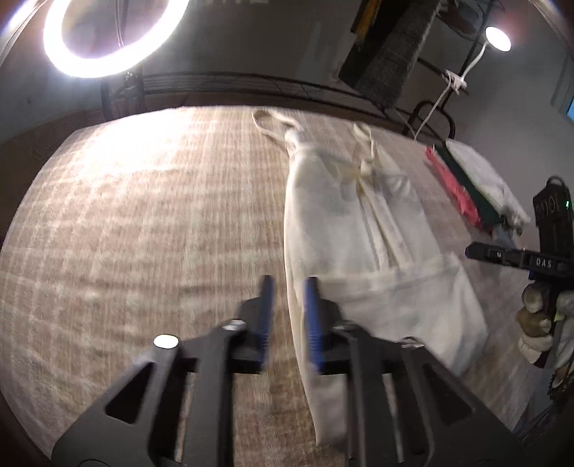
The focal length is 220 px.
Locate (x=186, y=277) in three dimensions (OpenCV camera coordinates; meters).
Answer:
(-0.081, 0.038, 0.162)

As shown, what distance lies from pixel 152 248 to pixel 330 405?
189 millimetres

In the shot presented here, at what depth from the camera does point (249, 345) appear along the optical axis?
0.242 ft

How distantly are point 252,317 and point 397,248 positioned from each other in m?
0.178

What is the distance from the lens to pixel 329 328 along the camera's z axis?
83 mm

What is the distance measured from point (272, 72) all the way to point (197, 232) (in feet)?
4.249

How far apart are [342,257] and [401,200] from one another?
13.6 centimetres

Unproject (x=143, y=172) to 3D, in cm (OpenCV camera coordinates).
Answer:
(-17.0, -6.6, 21.7)

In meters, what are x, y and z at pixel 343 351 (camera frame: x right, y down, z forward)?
(0.021, 0.046, 0.073)

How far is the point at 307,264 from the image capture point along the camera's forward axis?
17.9cm

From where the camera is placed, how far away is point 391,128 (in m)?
0.848

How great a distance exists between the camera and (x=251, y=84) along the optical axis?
0.740m

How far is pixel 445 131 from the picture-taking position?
1.023m

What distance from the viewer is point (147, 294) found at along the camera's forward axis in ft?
0.477

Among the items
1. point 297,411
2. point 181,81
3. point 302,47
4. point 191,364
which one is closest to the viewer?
point 191,364

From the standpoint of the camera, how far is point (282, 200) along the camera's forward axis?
9.06 inches

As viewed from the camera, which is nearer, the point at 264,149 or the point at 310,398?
the point at 310,398

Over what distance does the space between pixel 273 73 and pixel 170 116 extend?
43.01 inches

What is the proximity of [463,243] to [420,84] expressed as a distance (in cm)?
148.7

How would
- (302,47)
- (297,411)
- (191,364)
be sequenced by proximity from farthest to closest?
(302,47) → (297,411) → (191,364)

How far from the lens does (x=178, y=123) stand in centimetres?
28.9

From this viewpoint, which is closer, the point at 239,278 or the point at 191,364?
the point at 191,364

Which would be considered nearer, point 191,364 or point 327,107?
point 191,364
